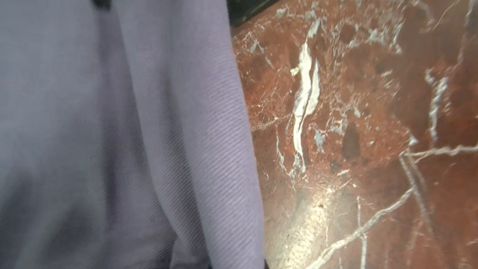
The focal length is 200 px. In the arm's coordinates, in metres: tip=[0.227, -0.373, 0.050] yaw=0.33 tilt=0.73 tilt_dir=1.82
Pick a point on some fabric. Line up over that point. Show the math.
Fabric: at (109, 194)
Going straight down, the gripper lands at: (236, 254)
Gap right in the picture ~ -0.074 m
Gap up in the picture ~ 0.027 m
Picture right, in the arm's axes = (cos(yaw), sin(yaw)) = (cos(0.33), sin(0.33)) = (0.946, 0.324)
Picture up, in the arm's axes = (-sin(yaw), cos(yaw)) = (-0.324, 0.946)
Move = gap right * picture right + gap up * picture up = -0.074 * (0.946, 0.324) + 0.027 * (-0.324, 0.946) = (-0.079, 0.002) m
Target = tip + move = (0.227, -0.373) + (-0.079, 0.002) = (0.148, -0.371) m
Length of the move = sqrt((-0.079)**2 + 0.002**2) = 0.079 m
Lined up to begin with (within 0.02 m)? 0.079 >= 0.02, so no
